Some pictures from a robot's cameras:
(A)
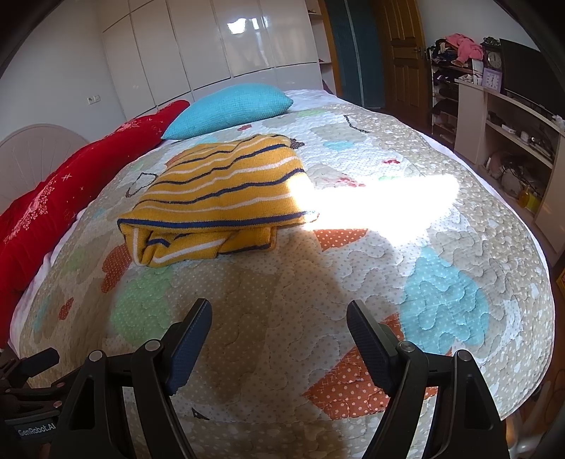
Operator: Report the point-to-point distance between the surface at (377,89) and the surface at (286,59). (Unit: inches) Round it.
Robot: About 65 inches
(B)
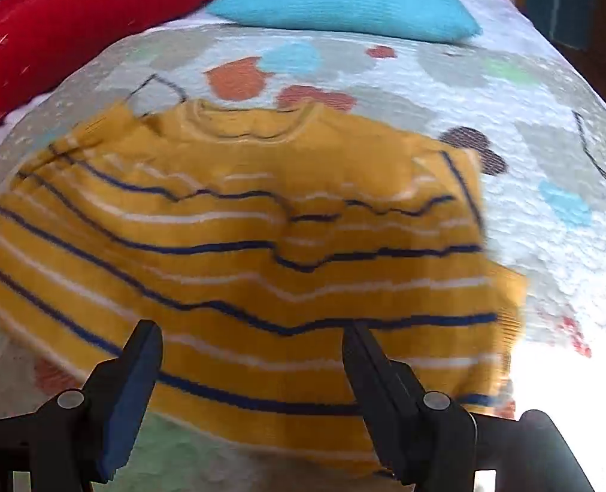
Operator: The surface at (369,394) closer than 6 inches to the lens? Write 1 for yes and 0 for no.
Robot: 1
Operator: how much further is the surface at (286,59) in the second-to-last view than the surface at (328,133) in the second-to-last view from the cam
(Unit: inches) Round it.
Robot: About 44 inches
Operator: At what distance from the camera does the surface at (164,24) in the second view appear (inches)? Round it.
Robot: About 27 inches
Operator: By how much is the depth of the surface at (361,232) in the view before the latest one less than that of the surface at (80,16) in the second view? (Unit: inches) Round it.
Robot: 11 inches
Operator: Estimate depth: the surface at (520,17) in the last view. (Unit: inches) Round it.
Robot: About 28 inches
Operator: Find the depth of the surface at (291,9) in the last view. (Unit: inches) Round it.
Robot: About 19 inches
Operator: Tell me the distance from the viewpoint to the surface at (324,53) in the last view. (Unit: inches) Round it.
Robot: About 18 inches
